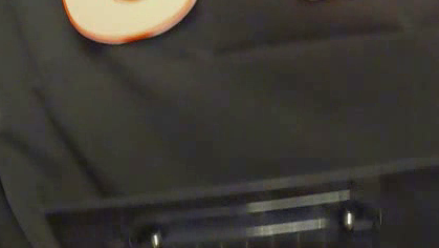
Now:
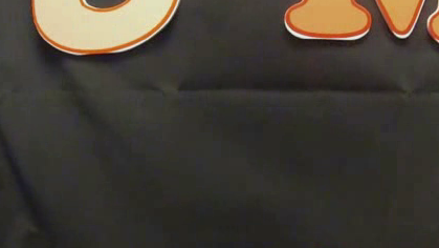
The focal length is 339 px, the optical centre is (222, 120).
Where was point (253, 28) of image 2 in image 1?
out of view
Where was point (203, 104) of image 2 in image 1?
[239, 65]
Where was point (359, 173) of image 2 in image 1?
[381, 105]
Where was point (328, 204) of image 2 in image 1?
[360, 135]
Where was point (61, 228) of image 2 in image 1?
[130, 197]
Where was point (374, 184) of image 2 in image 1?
[396, 113]
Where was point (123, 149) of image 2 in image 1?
[177, 115]
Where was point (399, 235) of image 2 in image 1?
[426, 157]
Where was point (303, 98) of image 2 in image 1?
[321, 47]
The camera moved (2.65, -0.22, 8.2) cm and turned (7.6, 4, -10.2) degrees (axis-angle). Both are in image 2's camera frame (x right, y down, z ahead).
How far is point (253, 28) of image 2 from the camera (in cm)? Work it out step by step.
Same point in image 1: out of view, so can't triangulate
Depth ≈ 42.8 cm
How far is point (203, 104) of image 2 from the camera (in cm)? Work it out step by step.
Same point in image 1: (239, 65)
Lens distortion: too large to triangulate
Depth ≈ 46.0 cm
